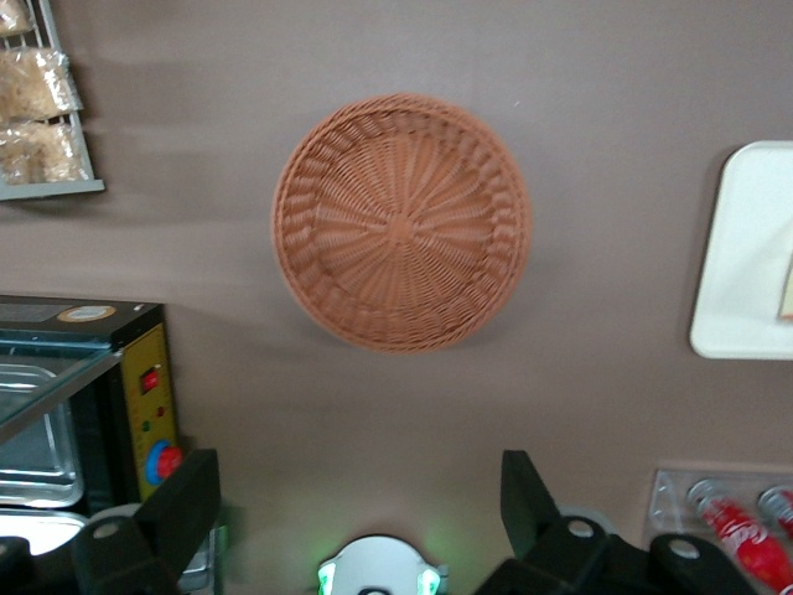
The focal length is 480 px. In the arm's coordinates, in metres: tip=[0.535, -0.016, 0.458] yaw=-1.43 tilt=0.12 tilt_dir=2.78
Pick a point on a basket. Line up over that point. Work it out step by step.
Basket: at (402, 224)
Where the gripper would land: (408, 248)
Error right in the picture ≈ -0.007 m
Error up in the picture ≈ 0.028 m
Picture right, in the arm's axes = (cos(yaw), sin(yaw)) = (cos(-1.43), sin(-1.43)) = (0.140, -0.990)
Picture up, in the arm's axes = (-sin(yaw), cos(yaw)) = (0.990, 0.140)
Move = error right × picture right + error up × picture up = -0.007 × (0.140, -0.990) + 0.028 × (0.990, 0.140) = (0.027, 0.011) m
Goal = tip + move = (0.535, -0.016) + (0.027, 0.011) = (0.562, -0.005) m
Length of the move = √(0.027² + 0.011²) = 0.029 m
Lined up before the move (within 0.02 m)? 0.029 ≥ 0.02, so no
